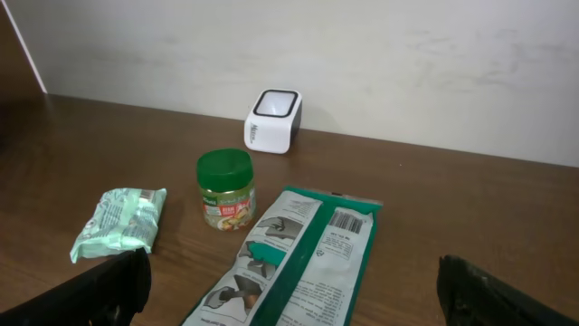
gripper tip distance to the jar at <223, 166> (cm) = 25.6
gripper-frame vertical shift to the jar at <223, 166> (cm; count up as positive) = -7.4
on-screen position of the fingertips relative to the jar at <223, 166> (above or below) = below
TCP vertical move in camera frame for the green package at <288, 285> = down
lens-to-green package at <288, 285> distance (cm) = 27.6
